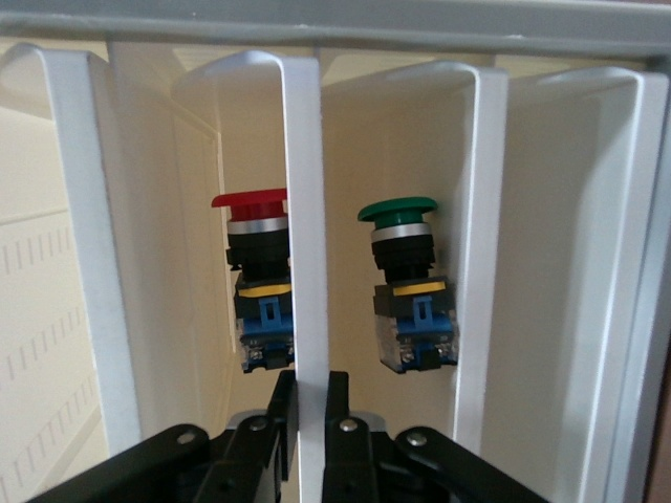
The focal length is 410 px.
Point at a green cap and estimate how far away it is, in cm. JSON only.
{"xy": [404, 210], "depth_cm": 18.3}
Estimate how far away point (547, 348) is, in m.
0.211
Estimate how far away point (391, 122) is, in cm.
23.0
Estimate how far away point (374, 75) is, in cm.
15.2
